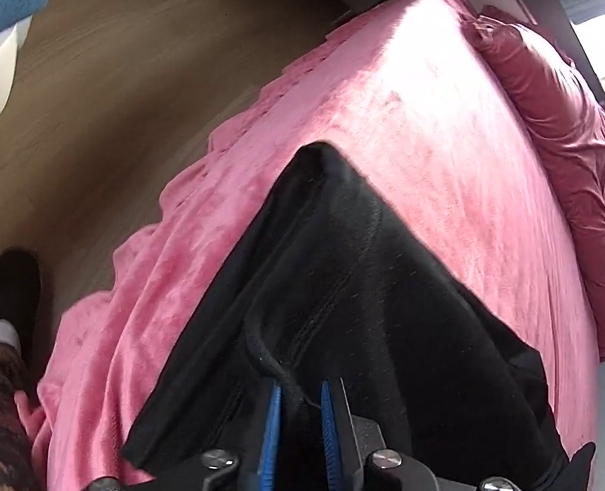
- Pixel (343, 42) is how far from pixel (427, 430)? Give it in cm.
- 66.8 centimetres.
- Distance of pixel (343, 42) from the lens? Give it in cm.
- 62.7 centimetres.
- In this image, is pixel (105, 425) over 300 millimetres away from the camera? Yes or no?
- No.
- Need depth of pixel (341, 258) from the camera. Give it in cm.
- 17.8 centimetres.
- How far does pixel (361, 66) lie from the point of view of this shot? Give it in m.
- 0.371 metres.
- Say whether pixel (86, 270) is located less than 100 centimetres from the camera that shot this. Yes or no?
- Yes.
